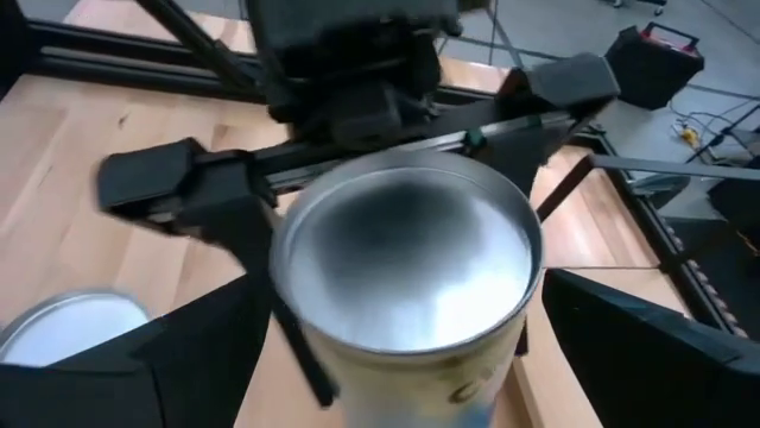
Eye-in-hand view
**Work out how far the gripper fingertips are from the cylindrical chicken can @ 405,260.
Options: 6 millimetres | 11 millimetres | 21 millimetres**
21 millimetres

